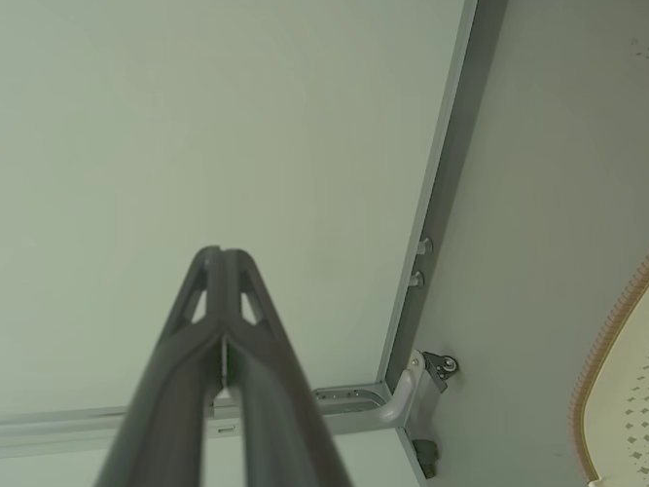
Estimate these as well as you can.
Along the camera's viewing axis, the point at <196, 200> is 0.80 m out.
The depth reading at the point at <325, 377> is 1.15 m.
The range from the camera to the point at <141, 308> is 0.90 m.
